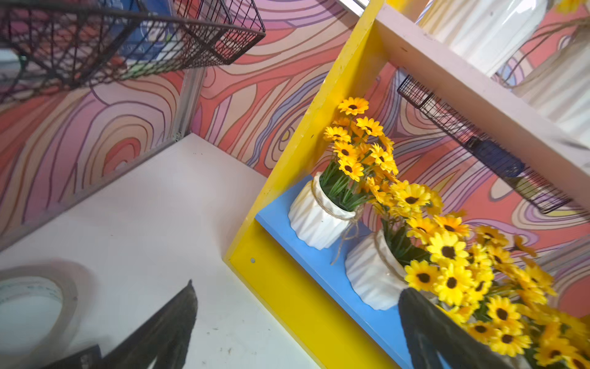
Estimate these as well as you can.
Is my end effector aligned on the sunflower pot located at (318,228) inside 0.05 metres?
No

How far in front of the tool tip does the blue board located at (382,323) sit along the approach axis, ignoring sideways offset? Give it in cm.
Approximately 11.5 centimetres

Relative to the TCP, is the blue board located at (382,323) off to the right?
Yes

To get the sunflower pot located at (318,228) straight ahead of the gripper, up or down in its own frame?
Down

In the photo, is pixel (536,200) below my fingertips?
No

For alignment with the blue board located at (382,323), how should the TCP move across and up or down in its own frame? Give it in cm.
12.3 centimetres to the right and 21.5 centimetres down

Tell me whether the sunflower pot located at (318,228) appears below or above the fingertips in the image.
Above

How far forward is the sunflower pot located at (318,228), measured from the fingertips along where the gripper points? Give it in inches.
Approximately 6.6 inches

